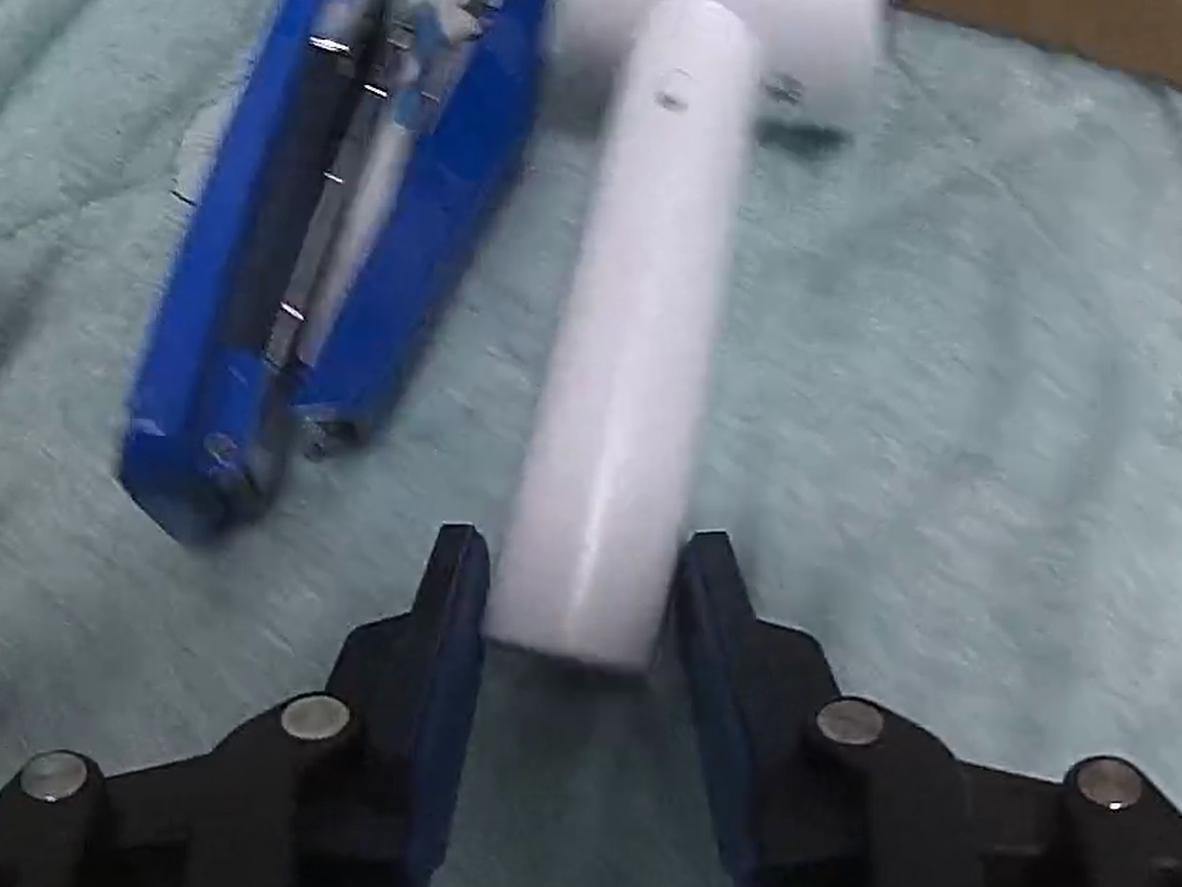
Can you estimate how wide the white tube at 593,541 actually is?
22 millimeters
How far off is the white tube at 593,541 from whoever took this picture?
111 millimeters
